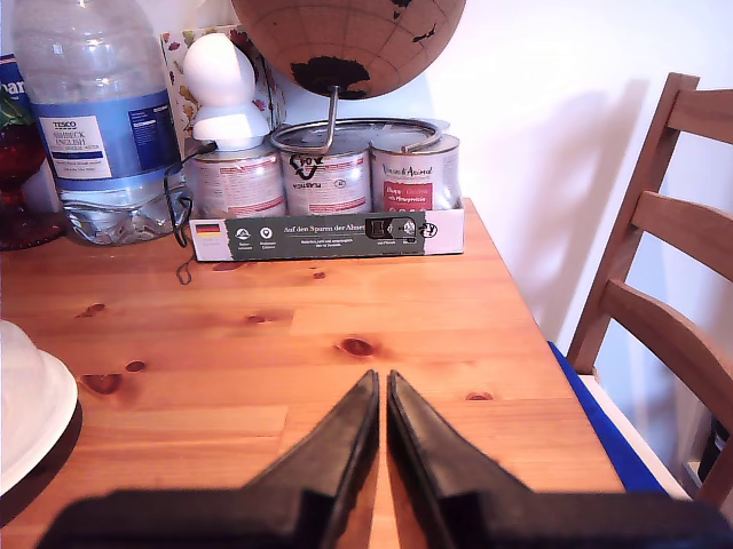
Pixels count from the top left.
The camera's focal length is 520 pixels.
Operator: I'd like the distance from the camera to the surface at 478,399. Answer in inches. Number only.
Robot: 15.3
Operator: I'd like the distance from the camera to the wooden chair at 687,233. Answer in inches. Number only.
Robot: 18.6
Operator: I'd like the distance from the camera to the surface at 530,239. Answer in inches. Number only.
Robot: 30.1
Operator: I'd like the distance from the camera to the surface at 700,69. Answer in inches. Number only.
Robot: 25.9
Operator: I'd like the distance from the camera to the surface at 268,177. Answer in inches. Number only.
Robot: 22.2
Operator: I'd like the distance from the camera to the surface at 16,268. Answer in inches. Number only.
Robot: 25.5
